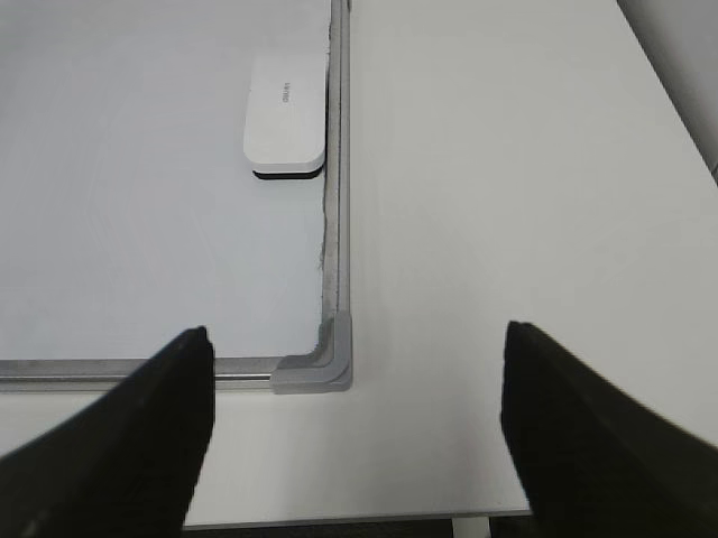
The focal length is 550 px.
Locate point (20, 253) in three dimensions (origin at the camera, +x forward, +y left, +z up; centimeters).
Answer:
(38.8, 23.8, -0.4)

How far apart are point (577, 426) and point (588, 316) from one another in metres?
0.29

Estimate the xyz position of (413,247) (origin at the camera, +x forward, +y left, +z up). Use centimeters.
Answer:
(39.1, -3.7, 0.1)

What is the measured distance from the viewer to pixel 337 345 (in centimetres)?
33.6

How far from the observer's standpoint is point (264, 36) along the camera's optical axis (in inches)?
20.87

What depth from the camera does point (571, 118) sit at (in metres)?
0.46

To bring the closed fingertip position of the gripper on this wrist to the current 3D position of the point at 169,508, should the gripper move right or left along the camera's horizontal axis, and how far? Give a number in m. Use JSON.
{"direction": "left", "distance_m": 0.032}

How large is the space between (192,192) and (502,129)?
0.834 feet

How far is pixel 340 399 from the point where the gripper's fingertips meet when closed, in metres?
0.22

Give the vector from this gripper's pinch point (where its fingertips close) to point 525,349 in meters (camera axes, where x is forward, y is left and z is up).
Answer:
(-0.016, -0.032, 0.006)

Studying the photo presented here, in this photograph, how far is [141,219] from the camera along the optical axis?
403 mm

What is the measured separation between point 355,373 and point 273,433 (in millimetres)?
59

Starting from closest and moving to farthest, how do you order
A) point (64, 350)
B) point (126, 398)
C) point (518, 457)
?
point (126, 398) < point (518, 457) < point (64, 350)

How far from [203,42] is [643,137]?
1.313ft

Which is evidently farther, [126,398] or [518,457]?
[518,457]

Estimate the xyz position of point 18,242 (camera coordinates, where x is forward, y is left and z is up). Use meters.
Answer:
(0.394, 0.243, 0.004)

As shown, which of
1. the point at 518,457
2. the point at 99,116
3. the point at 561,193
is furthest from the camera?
the point at 99,116

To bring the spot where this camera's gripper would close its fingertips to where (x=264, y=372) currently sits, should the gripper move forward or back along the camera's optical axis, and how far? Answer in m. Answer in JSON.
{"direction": "forward", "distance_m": 0.206}

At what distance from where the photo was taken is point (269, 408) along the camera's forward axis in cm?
32.7

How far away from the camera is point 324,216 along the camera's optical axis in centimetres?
39.5

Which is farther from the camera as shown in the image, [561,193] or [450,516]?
[561,193]

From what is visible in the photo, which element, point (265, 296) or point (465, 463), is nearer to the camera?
point (465, 463)

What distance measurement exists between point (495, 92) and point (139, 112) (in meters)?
0.31

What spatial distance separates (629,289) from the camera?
36.7 cm

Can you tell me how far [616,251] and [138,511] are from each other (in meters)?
0.37

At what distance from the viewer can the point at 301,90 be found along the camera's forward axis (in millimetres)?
449

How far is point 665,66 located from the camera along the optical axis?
51.7cm
